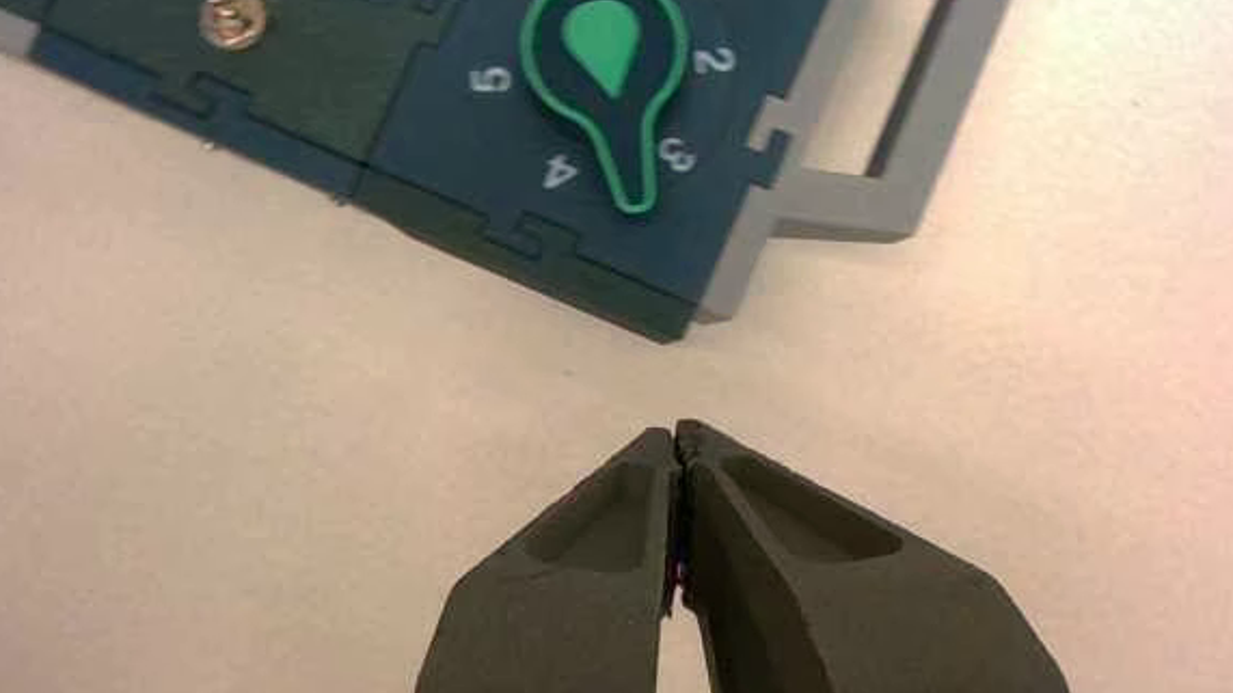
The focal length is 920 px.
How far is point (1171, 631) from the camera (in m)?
0.322
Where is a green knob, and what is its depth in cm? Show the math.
Location: (607, 72)
Edge pixels: (568, 122), (688, 36)
Apparent span = sqrt((688 - 568)^2 + (122 - 36)^2) = 148 px
Physical span ≈ 3.7 cm
Depth = focal length * physical span / apparent span = 920 * 3.7 / 148 = 23.0 cm
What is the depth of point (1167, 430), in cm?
32.6
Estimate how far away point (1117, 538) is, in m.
0.324
